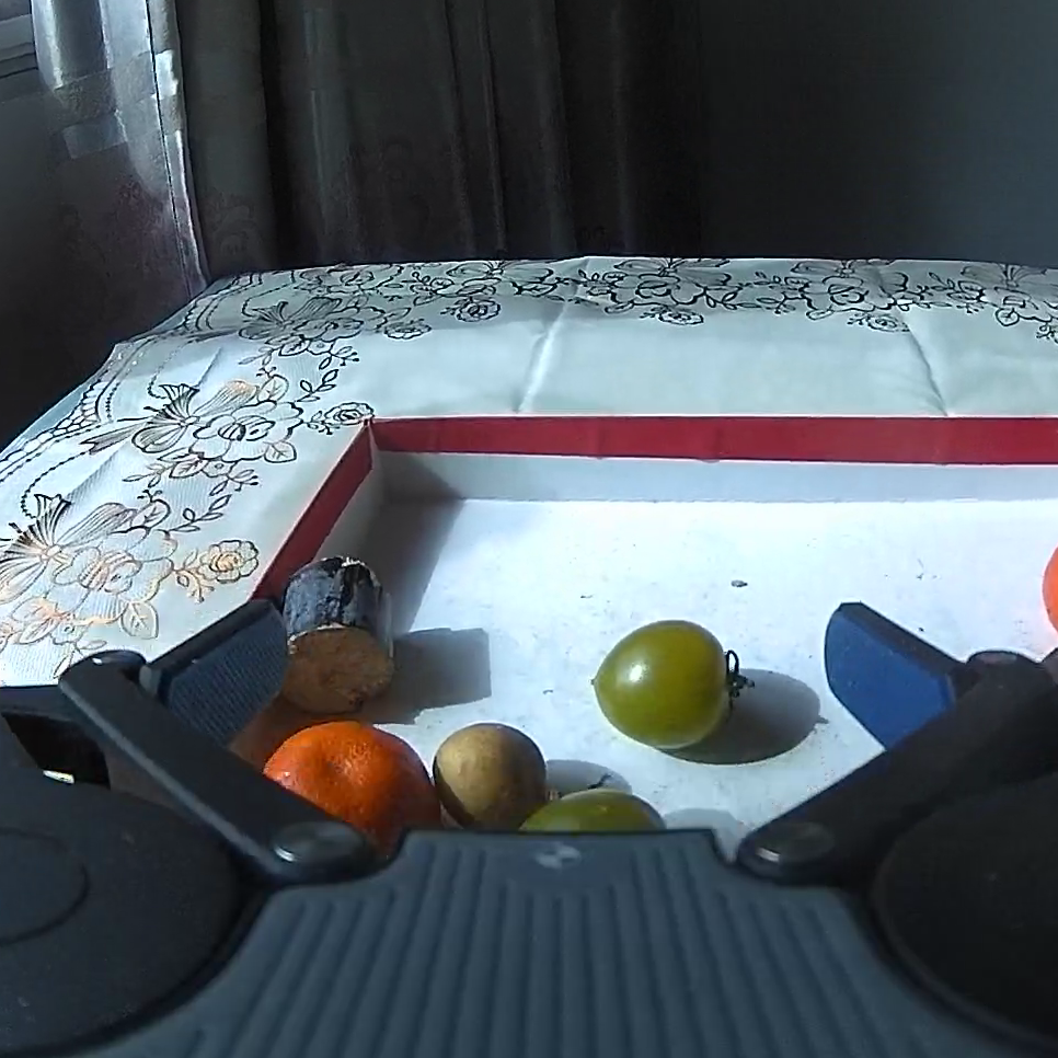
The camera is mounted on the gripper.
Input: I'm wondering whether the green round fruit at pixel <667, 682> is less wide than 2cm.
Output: nope
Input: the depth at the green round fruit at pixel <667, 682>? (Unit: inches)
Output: Close to 7.5in.
